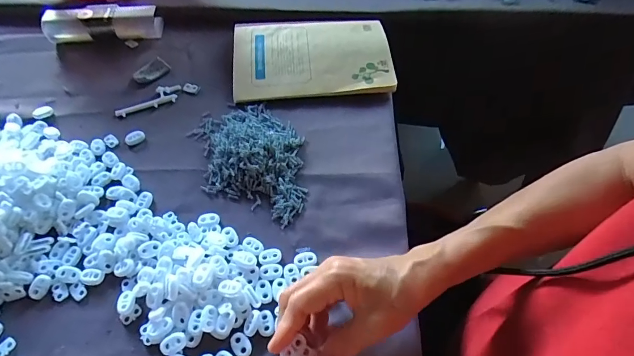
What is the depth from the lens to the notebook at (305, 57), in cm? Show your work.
Edge pixels: (232, 63), (391, 57)
True size parallel to the image plane ≈ 21.1 cm
Size in pixels = √((391 − 232)² + (63 − 57)²) = 159 px
Focal length ≈ 390 px
Distance from the camera = focal length × true size / size in pixels = 390 × 21.1 / 159 = 51.8 cm
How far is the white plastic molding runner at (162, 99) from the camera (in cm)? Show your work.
Edge pixels: (115, 111), (179, 90)
True size parallel to the image plane ≈ 8.6 cm
Size in pixels = √((179 − 115)² + (111 − 90)²) = 67 px
Distance from the camera = focal length × true size / size in pixels = 390 × 8.6 / 67 = 50.1 cm
